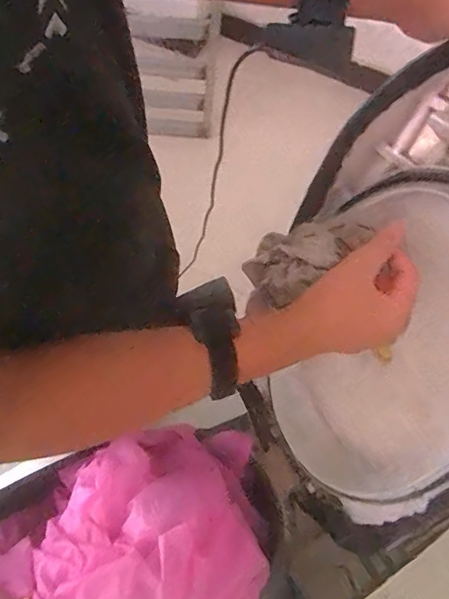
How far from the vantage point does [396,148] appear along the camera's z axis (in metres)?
0.492

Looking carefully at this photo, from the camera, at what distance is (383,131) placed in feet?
1.631

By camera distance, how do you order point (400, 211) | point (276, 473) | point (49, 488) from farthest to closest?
point (49, 488)
point (276, 473)
point (400, 211)

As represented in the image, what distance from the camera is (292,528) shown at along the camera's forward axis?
0.677 metres

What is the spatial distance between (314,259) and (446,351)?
0.178 metres

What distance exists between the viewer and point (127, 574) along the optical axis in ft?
1.662

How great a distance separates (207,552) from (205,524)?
0.032m

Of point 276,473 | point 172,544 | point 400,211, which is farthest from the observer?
point 276,473

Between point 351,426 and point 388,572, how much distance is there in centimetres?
42.0

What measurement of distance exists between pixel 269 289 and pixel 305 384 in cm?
31.3

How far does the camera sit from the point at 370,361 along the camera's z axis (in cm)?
59.1

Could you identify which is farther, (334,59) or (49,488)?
(49,488)

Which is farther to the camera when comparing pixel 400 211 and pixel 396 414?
pixel 396 414

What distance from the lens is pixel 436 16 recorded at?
0.369 meters

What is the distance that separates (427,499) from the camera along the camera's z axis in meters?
0.517

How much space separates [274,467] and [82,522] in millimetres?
286

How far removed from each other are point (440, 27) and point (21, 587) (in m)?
0.690

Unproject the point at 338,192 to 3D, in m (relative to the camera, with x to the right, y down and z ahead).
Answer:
(0.131, -0.124, 0.556)

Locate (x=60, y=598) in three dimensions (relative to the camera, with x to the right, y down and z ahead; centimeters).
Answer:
(-18.2, 33.0, 50.6)

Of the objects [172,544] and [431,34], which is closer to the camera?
[431,34]

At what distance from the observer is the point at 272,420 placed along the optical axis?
0.728 metres

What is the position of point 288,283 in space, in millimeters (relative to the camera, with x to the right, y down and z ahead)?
(56, -13, 425)

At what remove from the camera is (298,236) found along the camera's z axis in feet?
1.426
